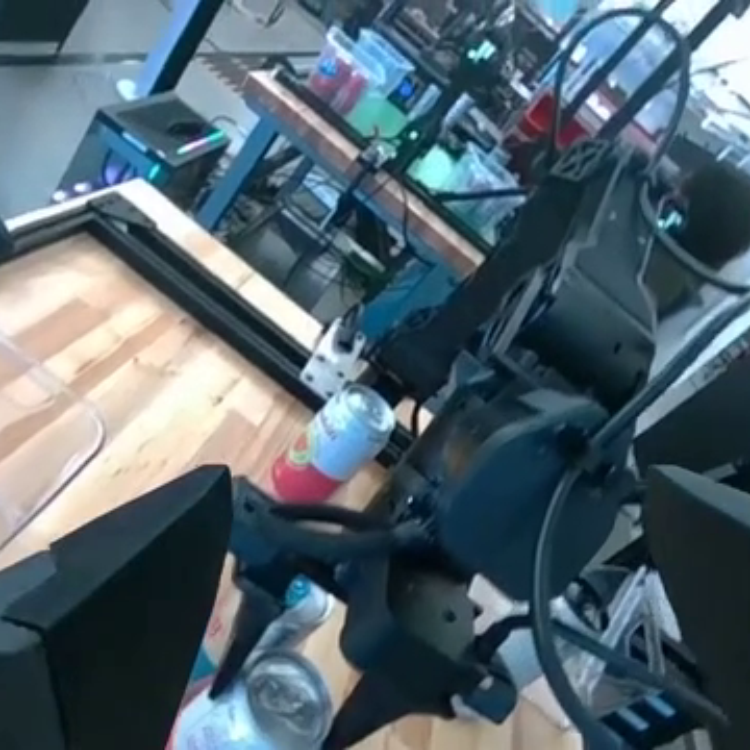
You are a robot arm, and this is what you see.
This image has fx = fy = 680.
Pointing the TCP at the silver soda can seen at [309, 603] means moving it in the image down.
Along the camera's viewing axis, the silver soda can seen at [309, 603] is 379 mm out.
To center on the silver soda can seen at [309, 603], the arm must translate left.
